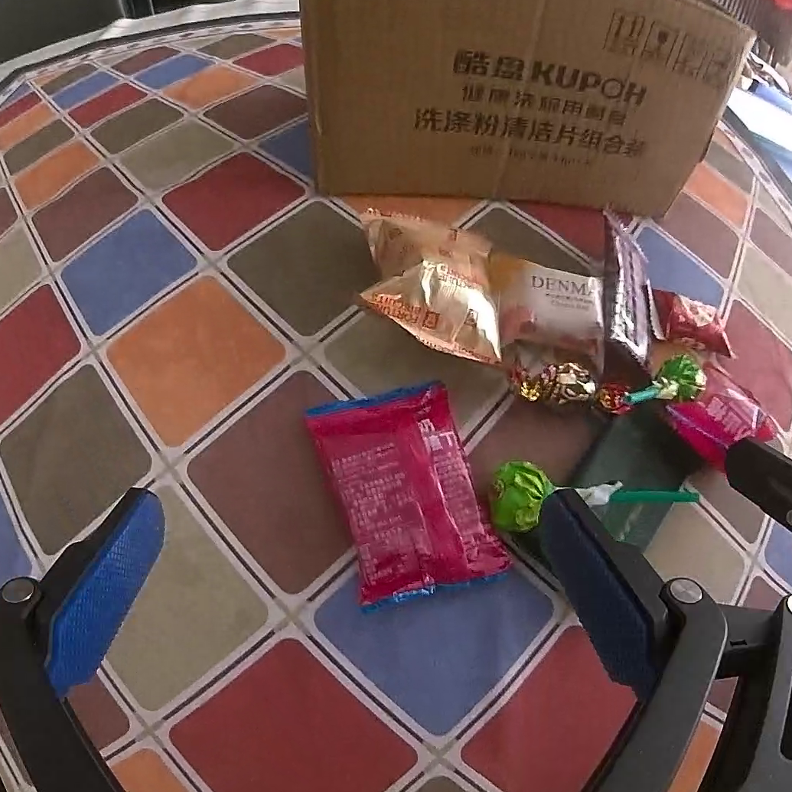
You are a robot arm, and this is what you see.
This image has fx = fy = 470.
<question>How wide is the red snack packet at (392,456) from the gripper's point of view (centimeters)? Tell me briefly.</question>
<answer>Approximately 4.7cm.</answer>
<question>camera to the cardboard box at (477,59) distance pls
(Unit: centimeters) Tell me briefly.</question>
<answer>Maybe 17.4cm.</answer>
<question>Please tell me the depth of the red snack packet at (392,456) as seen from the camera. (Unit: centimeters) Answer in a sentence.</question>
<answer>I'd say 16.5cm.</answer>
